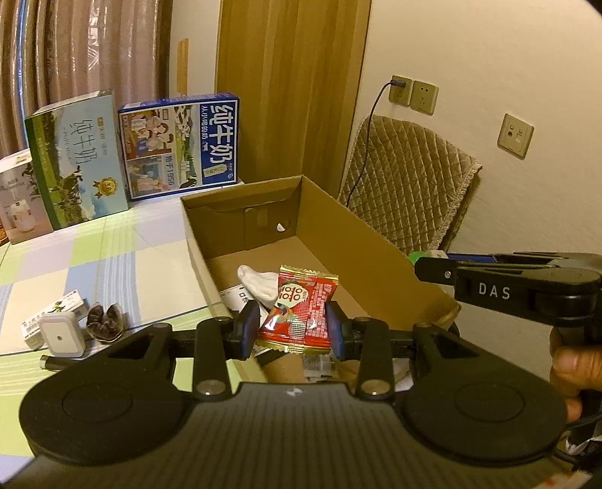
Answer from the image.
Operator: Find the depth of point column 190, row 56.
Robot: Around 78.1 cm
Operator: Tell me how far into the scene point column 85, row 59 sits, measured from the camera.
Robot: Around 85.2 cm
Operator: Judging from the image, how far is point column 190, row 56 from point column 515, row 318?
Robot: Around 131.8 cm
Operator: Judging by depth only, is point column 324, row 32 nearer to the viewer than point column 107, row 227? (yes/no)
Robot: No
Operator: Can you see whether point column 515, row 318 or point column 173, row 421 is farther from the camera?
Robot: Point column 515, row 318
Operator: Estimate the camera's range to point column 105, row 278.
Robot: Around 40.3 cm
